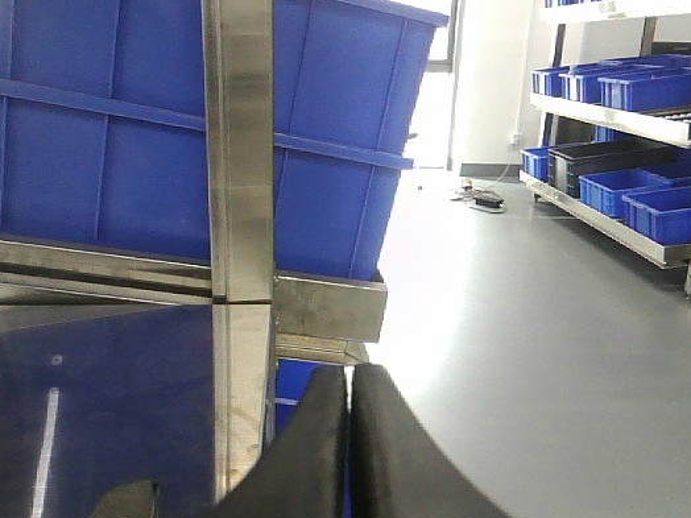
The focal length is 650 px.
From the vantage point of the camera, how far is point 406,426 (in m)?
0.094

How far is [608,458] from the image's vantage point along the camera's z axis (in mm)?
2203

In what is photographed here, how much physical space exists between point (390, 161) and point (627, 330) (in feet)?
9.112

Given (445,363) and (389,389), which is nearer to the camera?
(389,389)

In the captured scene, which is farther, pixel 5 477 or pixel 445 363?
pixel 445 363

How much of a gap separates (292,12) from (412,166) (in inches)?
8.48

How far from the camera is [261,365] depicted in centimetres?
53.3

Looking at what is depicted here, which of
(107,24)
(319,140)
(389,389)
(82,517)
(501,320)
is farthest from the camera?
(501,320)

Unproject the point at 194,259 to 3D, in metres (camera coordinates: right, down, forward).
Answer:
(-0.166, 0.000, 0.716)

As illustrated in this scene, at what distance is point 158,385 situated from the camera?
1.595 feet

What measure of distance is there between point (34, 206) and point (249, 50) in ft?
0.957

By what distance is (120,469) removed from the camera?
41.1 cm

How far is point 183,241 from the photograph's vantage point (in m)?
0.717

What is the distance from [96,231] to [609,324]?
2962mm

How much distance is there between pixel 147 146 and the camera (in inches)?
26.90

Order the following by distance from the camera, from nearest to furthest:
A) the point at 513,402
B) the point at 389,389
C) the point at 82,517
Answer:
the point at 389,389
the point at 82,517
the point at 513,402

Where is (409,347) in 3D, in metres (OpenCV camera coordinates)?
(0.269, 0.372, 2.738)

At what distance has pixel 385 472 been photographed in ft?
0.265

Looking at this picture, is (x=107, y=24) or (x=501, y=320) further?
(x=501, y=320)

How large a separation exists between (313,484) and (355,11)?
26.17 inches

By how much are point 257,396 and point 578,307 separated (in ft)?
10.236

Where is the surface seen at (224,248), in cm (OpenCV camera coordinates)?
(-11.7, -1.0, 63.5)

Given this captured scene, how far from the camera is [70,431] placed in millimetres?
427
